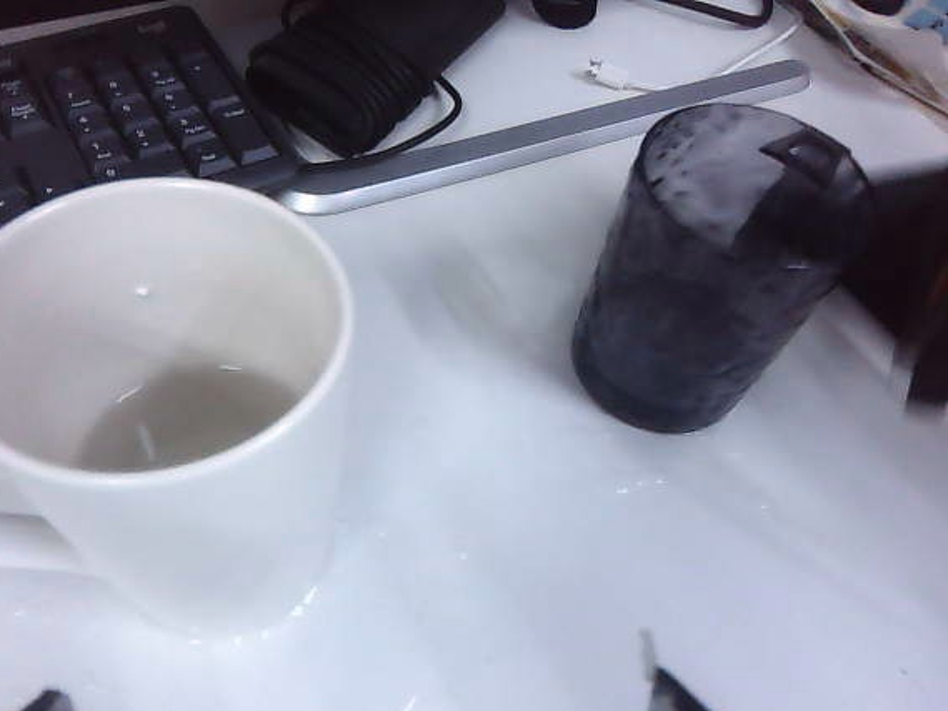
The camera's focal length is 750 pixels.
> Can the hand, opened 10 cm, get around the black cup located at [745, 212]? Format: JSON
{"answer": true}
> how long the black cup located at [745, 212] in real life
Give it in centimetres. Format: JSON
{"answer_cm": 11.8}
